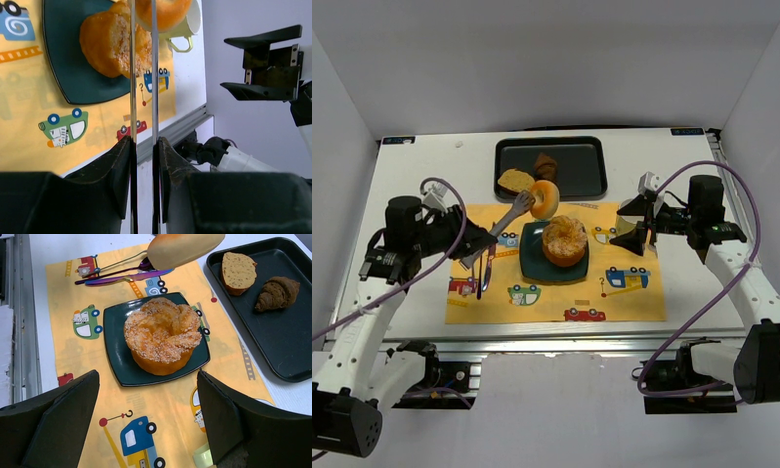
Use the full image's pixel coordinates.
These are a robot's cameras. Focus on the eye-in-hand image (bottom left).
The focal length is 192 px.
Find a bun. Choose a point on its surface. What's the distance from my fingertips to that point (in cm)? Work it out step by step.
Where the fingertips would meet: pixel (147, 375), depth ≈ 14.9 cm
Bun: pixel (163, 334), depth ≈ 31.4 cm
Forward = object depth - fingertip depth = 31.4 - 14.9 = 16.5 cm
Right of the fingertips ≈ 1.8 cm
Down from the fingertips ≈ -4.9 cm
Distance = √(forward² + right² + down²) = √(16.5² + 1.8² + (-4.9)²) = 17.3 cm
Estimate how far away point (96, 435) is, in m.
0.312
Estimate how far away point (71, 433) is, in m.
0.098
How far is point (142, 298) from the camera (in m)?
0.404
